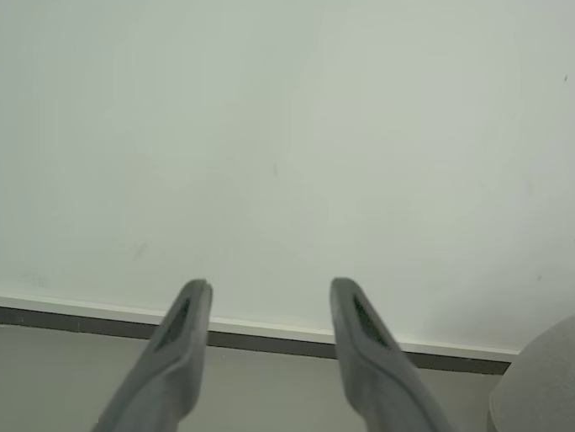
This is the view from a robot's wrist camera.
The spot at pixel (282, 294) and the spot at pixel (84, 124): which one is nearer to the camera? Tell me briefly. That's the spot at pixel (84, 124).
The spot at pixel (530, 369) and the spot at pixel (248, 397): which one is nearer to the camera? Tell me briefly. That's the spot at pixel (530, 369).
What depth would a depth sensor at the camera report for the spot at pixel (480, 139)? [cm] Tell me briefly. That's 69.7 centimeters.
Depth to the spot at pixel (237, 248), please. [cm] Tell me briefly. About 72.7 centimeters.
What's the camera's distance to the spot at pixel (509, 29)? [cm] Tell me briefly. About 63.3 centimeters.
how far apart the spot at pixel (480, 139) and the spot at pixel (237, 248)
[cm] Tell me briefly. 44.2 centimeters
